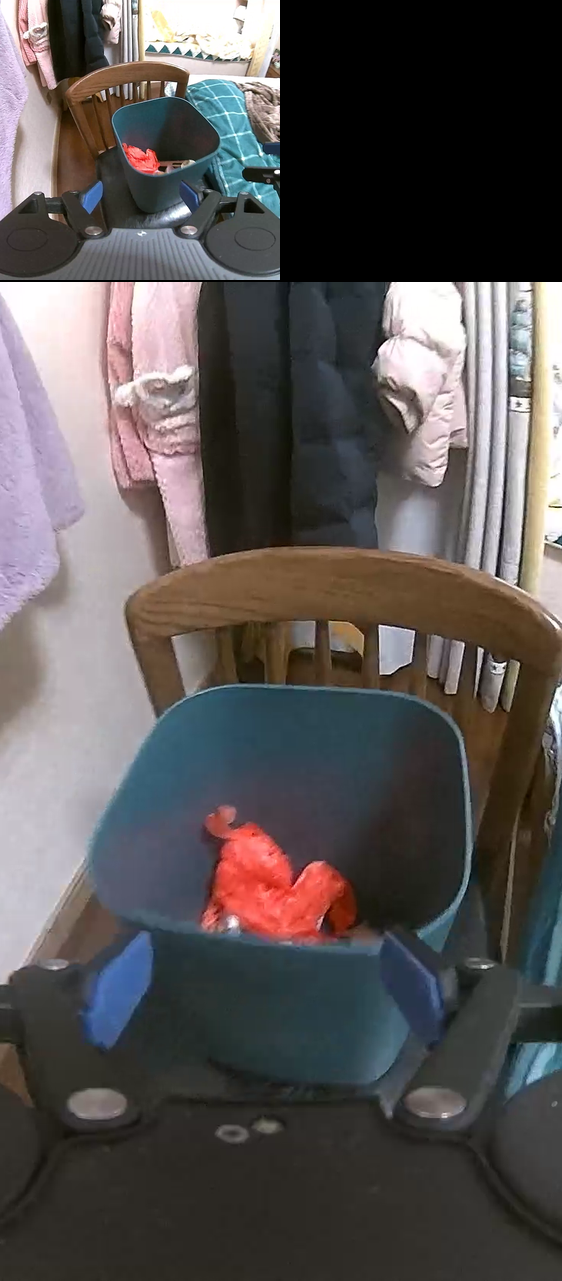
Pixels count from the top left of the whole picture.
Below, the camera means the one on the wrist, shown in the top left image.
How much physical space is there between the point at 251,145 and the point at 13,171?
3.201ft

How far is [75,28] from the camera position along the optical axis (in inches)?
24.38

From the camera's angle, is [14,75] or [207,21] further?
[207,21]

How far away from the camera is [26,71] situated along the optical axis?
743mm

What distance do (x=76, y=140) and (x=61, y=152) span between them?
0.528ft

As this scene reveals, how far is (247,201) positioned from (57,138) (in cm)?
137.7

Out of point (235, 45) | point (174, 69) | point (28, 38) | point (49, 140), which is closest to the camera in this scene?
point (174, 69)

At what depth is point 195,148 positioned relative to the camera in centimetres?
44.2

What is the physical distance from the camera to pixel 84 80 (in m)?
0.45

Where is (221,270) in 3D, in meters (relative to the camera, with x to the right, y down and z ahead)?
(0.025, 0.040, 0.033)

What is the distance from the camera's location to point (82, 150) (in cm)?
119.5

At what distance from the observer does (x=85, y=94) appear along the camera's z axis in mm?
478

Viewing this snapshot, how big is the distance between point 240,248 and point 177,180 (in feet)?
0.94

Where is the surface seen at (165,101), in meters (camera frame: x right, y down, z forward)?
(0.070, -0.107, 0.443)

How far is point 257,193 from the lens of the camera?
1.301ft

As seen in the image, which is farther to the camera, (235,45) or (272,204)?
(235,45)

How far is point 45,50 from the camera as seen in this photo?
73.9cm
